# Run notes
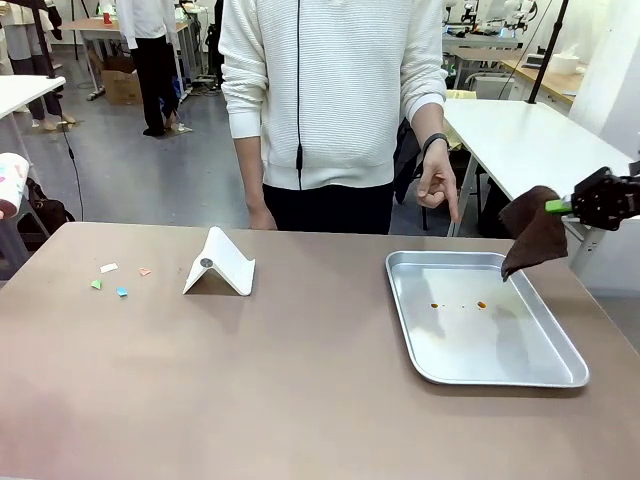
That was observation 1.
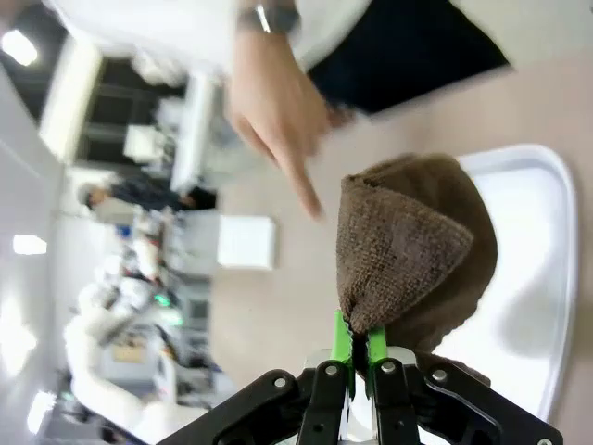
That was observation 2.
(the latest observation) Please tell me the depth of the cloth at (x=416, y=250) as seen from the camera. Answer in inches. 4.3
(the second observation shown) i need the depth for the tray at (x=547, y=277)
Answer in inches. 9.1
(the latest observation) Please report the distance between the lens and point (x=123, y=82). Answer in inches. 179.9
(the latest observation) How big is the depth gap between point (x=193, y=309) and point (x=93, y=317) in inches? 55.7
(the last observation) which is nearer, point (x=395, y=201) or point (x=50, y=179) point (x=395, y=201)
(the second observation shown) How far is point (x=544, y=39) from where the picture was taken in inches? 30.2
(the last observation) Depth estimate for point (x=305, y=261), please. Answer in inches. 23.3
